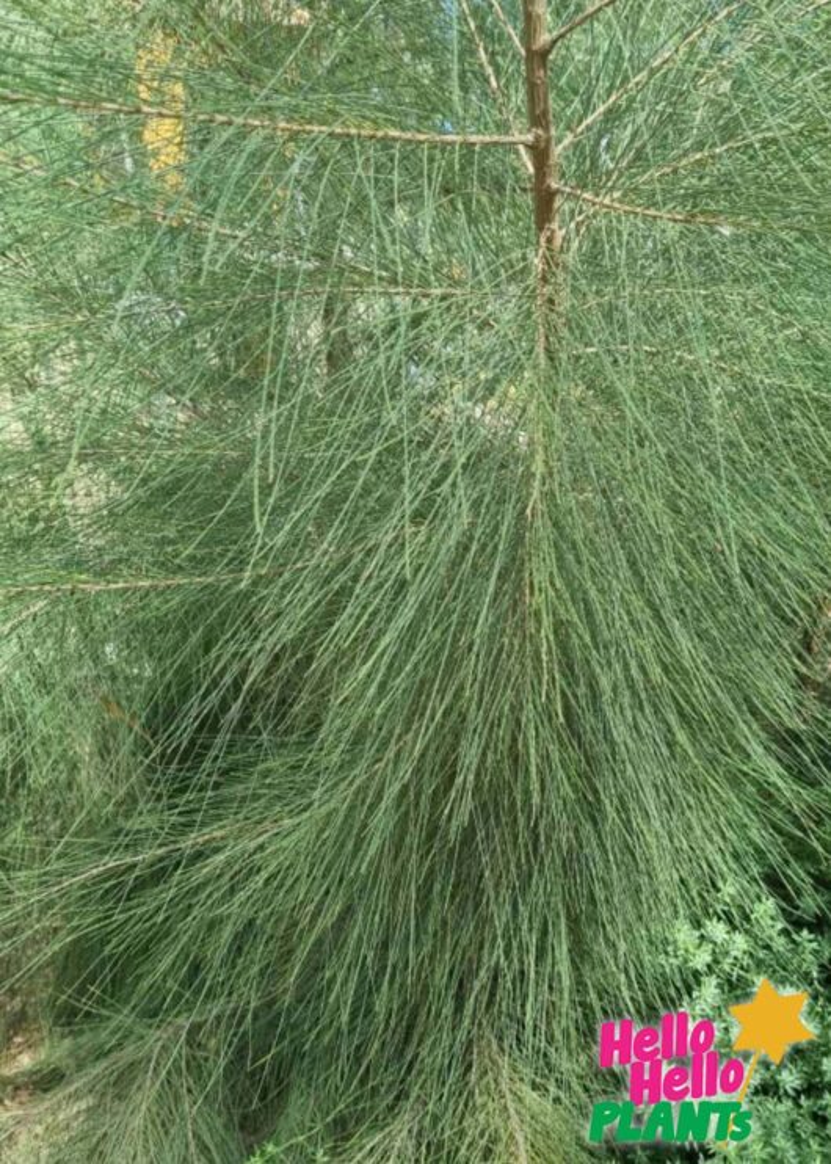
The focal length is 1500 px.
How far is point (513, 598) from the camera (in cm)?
198.0
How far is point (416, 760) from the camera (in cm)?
211.6
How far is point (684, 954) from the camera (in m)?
2.44
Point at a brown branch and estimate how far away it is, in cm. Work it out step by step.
Location: (651, 210)
Edges: (557, 192), (761, 228)
Size in the image = sqrt((761 - 557)**2 + (228 - 192)**2) = 207 px
Actual size ~ 25.0 cm
Depth = focal length * actual size / size in the image = 1500 * 25.0 / 207 = 181.2 cm
